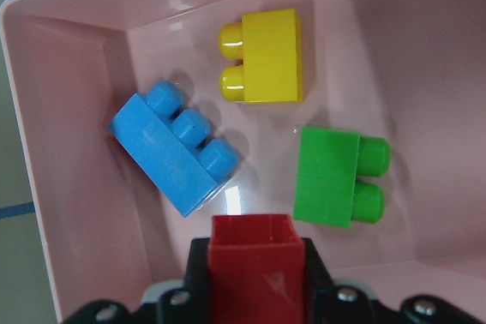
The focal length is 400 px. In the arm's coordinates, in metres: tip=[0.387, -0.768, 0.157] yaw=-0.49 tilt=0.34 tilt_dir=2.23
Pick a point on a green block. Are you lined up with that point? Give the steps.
Green block: pixel (335, 157)
Spot straight below the gripper: (252, 264)
Error right in the image ≈ 0.030 m
Error up in the image ≈ 0.037 m
Image right, in the arm's axes = (cos(yaw), sin(yaw)) = (cos(-0.49), sin(-0.49)) = (0.882, -0.471)
Image up, in the arm's axes = (-sin(yaw), cos(yaw)) = (0.471, 0.882)
Move = error right × image right + error up × image up = 0.030 × (0.882, -0.471) + 0.037 × (0.471, 0.882) = (0.044, 0.019) m
Goal = tip + move = (0.387, -0.768) + (0.044, 0.019) = (0.431, -0.749) m
Length of the move = √(0.044² + 0.019²) = 0.048 m
Lined up (within 0.02 m)? 0.048 ≥ 0.02, so no
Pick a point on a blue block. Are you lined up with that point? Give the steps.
Blue block: pixel (164, 140)
Spot straight below the gripper: (252, 264)
Error right in the image ≈ -0.092 m
Error up in the image ≈ 0.049 m
Image right, in the arm's axes = (cos(yaw), sin(yaw)) = (cos(-0.49), sin(-0.49)) = (0.882, -0.471)
Image up, in the arm's axes = (-sin(yaw), cos(yaw)) = (0.471, 0.882)
Move = error right × image right + error up × image up = -0.092 × (0.882, -0.471) + 0.049 × (0.471, 0.882) = (-0.058, 0.087) m
Goal = tip + move = (0.387, -0.768) + (-0.058, 0.087) = (0.329, -0.681) m
Length of the move = √((-0.058)² + 0.087²) = 0.105 m
Lined up (within 0.02 m)? 0.105 ≥ 0.02, so no
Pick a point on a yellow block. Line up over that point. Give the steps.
Yellow block: pixel (267, 39)
Spot straight below the gripper: (252, 264)
Error right in the image ≈ -0.013 m (measured parallel to the ground, though from here the point appears right of the landing spot)
Error up in the image ≈ 0.118 m
Image right, in the arm's axes = (cos(yaw), sin(yaw)) = (cos(-0.49), sin(-0.49)) = (0.882, -0.471)
Image up, in the arm's axes = (-sin(yaw), cos(yaw)) = (0.471, 0.882)
Move = error right × image right + error up × image up = -0.013 × (0.882, -0.471) + 0.118 × (0.471, 0.882) = (0.044, 0.110) m
Goal = tip + move = (0.387, -0.768) + (0.044, 0.110) = (0.431, -0.658) m
Length of the move = √(0.044² + 0.110²) = 0.118 m
Lined up to begin with (within 0.02 m)? 0.118 ≥ 0.02, so no
